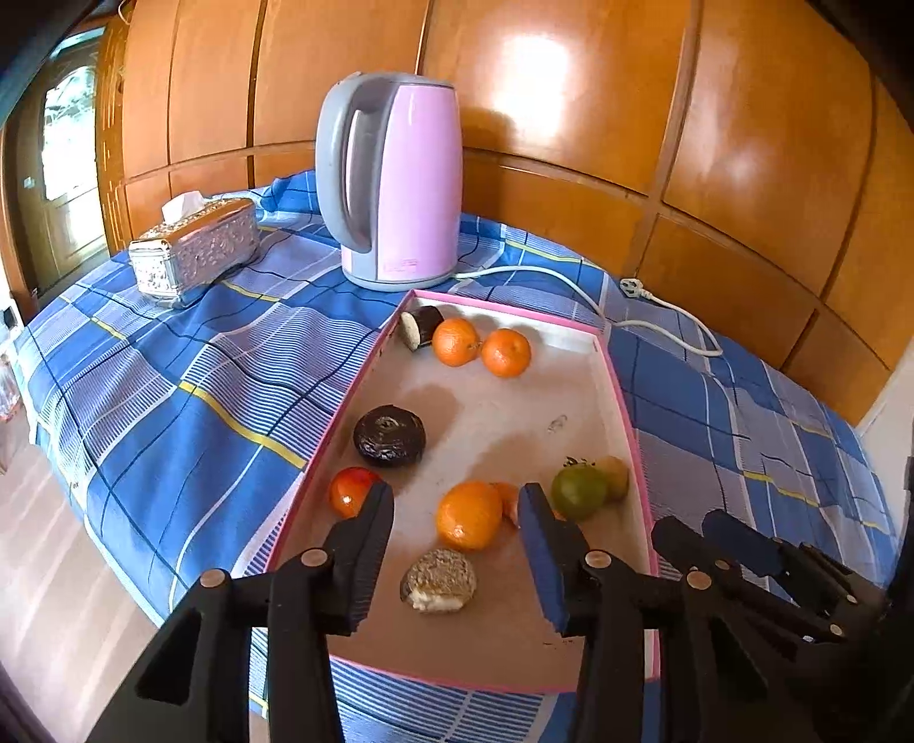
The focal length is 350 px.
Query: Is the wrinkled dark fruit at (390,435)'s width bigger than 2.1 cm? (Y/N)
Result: Y.
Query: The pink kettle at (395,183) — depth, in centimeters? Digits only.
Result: 29.3
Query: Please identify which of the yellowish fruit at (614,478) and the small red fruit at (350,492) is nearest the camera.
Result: small red fruit
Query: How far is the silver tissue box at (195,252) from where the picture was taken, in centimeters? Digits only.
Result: 31.5
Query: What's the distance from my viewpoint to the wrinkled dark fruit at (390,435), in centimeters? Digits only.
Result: 20.0
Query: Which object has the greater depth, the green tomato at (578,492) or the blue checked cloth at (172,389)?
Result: blue checked cloth
